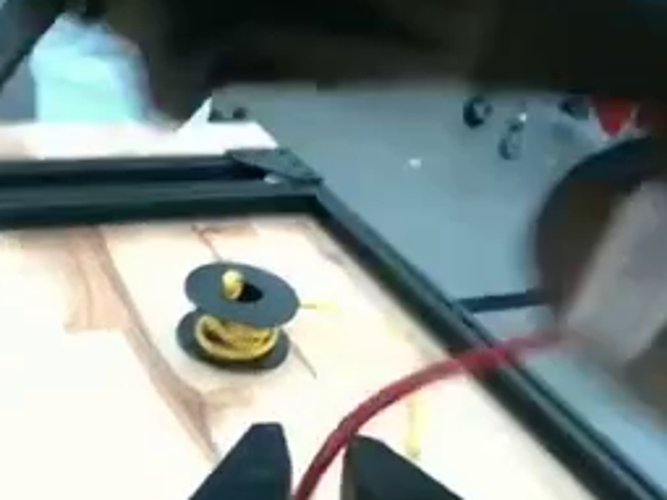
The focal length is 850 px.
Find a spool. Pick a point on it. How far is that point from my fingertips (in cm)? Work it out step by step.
Where the fingertips would meet: at (319, 466), depth: about 10.9 cm
Spool: at (228, 331), depth: about 47.6 cm
Ahead = object depth - fingertip depth = 47.6 - 10.9 = 36.7 cm
Right of the fingertips: about -1.5 cm
Down from the fingertips: about -1.3 cm
Straight-line distance = sqrt(ahead^2 + right^2 + down^2) = sqrt(36.7^2 + (-1.5)^2 + (-1.3)^2) = 36.8 cm
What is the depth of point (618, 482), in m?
0.428
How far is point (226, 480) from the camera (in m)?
0.088
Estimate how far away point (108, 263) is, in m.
0.556
